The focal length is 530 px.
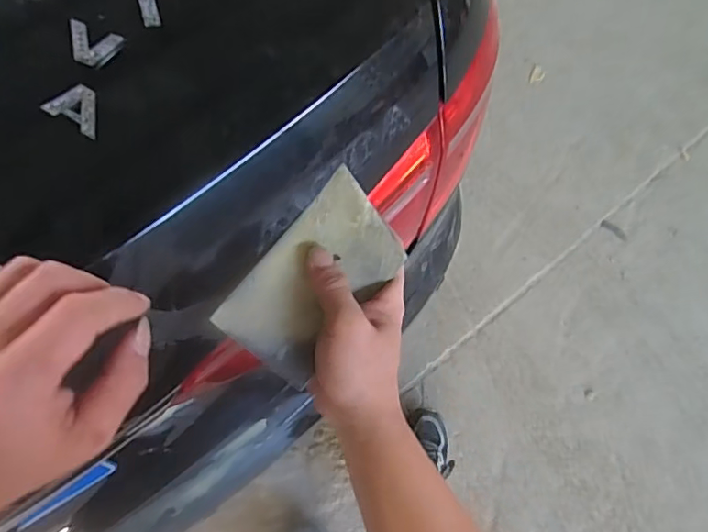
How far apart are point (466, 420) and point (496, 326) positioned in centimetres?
23.8

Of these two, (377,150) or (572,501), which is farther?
(572,501)

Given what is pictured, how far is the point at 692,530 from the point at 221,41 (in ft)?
4.674

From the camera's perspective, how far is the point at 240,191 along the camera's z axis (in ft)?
1.035

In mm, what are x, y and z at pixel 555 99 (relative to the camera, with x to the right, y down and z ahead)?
(559, -462, 1485)

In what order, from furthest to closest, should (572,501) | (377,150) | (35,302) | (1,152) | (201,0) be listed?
(572,501) > (377,150) > (201,0) > (1,152) > (35,302)

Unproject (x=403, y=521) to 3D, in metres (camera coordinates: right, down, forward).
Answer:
(0.030, 0.155, 0.324)

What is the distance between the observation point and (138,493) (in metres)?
0.573

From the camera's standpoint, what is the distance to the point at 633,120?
146.0cm

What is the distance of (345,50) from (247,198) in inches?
4.40

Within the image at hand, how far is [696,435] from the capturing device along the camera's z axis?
4.140 ft

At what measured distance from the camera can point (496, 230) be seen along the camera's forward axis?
4.525ft

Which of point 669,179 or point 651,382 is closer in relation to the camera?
point 651,382

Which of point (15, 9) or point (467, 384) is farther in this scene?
point (467, 384)

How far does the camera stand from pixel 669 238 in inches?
54.31

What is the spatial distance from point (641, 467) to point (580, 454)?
0.143m

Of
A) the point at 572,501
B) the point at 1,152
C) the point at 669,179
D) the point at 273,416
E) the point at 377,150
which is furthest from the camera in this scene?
the point at 669,179

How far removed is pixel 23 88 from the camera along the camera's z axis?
0.287 metres

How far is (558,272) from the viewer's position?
135.3 cm

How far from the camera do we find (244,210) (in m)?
0.323

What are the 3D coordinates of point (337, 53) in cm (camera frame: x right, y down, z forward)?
(-1.1, -13.2, 33.3)

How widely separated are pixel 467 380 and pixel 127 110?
111.7cm

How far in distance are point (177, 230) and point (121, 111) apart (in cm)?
7.2
